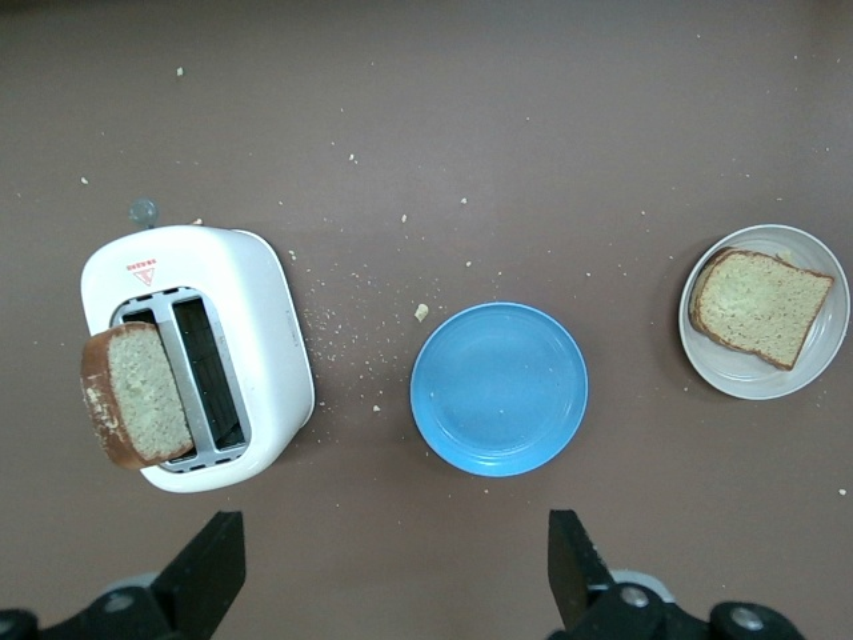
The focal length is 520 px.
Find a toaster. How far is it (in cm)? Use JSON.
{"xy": [205, 283], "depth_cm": 41.0}
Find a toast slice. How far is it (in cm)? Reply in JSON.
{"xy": [756, 306], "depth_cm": 57.3}
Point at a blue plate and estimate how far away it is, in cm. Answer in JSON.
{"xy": [499, 376], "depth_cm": 58.7}
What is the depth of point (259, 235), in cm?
56.5
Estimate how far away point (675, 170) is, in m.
0.57
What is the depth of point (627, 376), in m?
0.60
